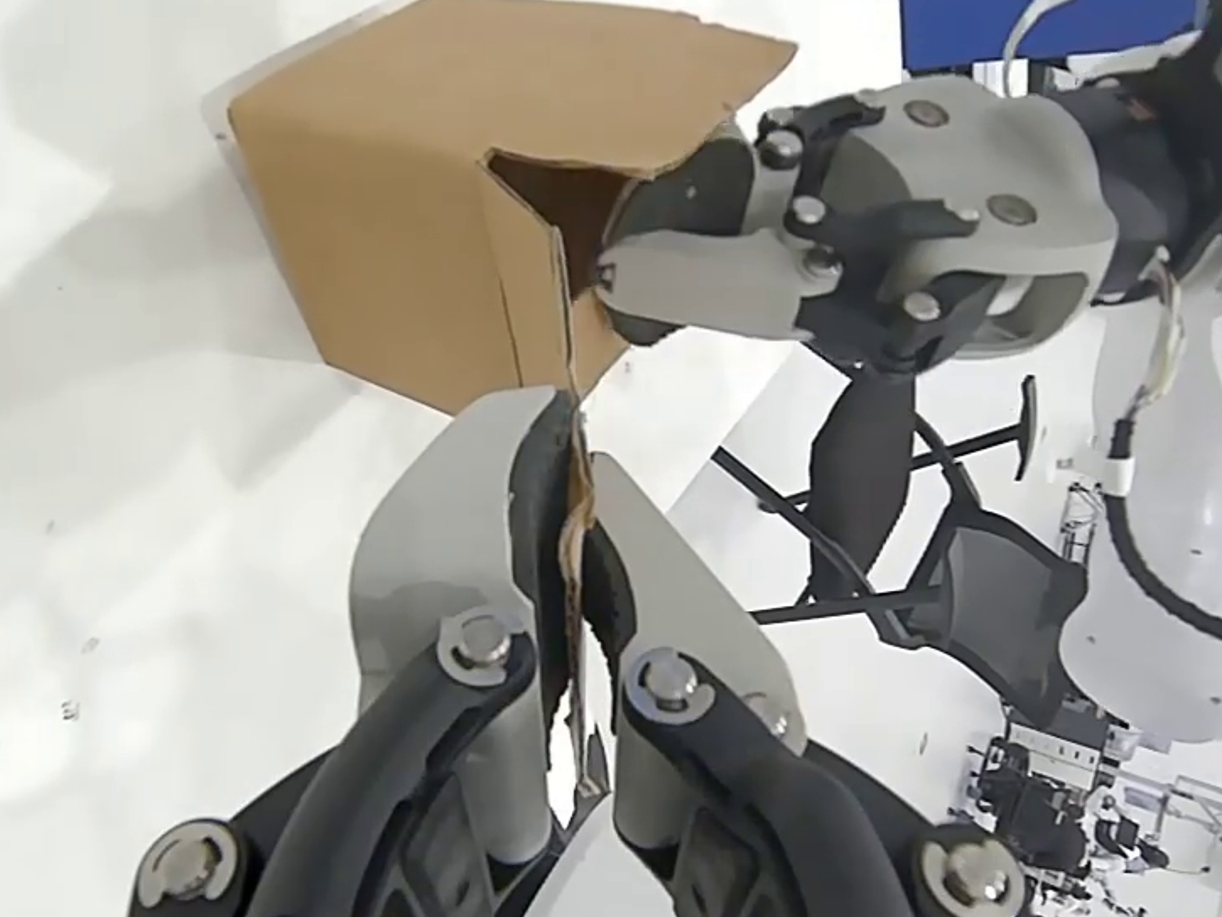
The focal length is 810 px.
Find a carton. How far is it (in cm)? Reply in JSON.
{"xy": [385, 230], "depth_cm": 18.7}
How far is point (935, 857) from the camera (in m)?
0.072
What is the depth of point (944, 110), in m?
0.205
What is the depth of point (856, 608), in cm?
141.0
